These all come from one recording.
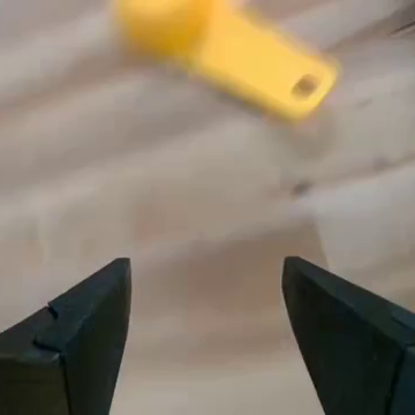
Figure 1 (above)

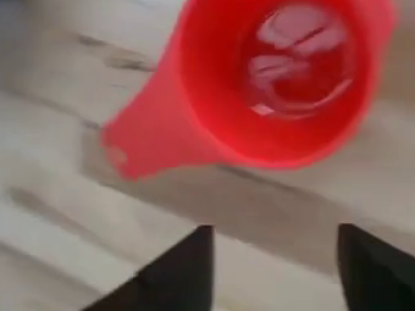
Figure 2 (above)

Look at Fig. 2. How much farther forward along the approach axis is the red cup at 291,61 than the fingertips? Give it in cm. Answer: Approximately 9.4 cm
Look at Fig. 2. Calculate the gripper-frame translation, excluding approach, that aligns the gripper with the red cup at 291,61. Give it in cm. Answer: 1.2 cm right, then 4.0 cm up
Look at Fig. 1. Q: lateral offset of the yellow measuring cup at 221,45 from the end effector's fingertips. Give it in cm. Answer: 1.4 cm right
